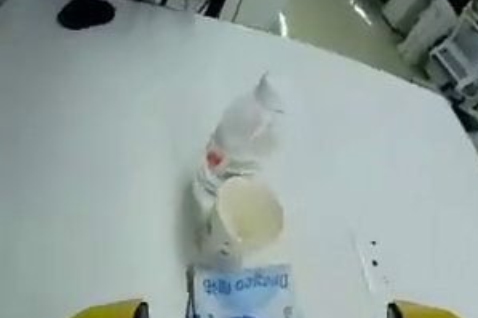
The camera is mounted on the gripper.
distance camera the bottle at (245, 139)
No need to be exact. 29 centimetres.
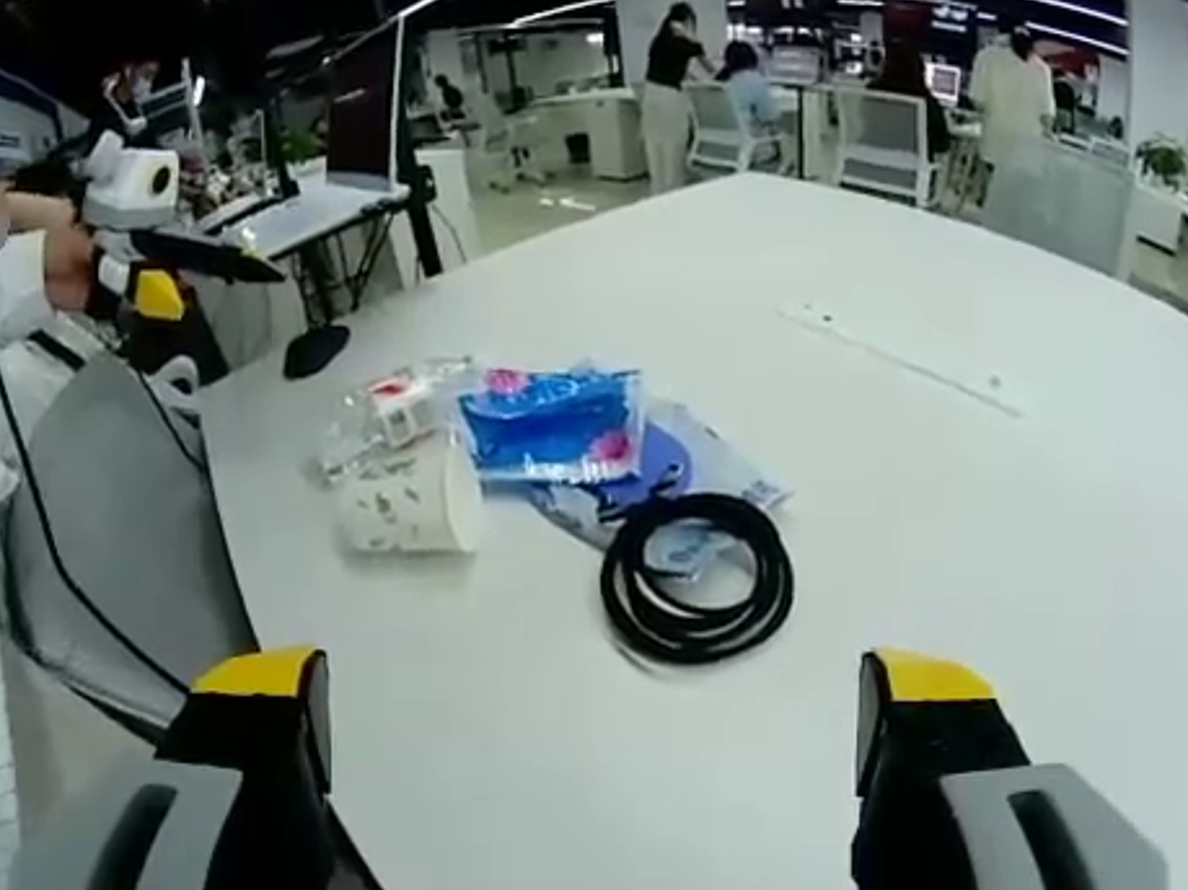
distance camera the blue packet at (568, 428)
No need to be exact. 39 centimetres.
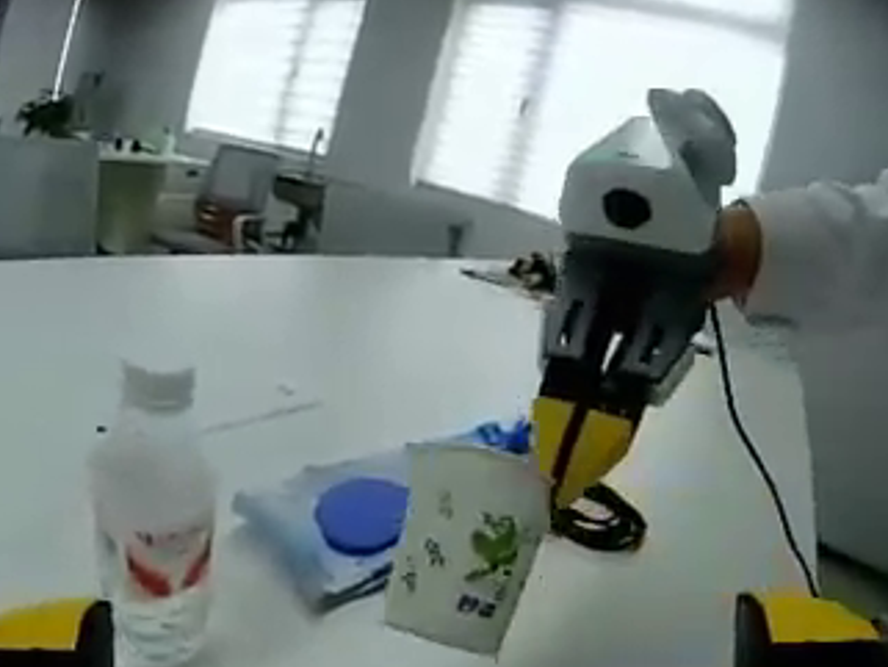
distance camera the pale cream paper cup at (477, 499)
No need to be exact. 23 centimetres.
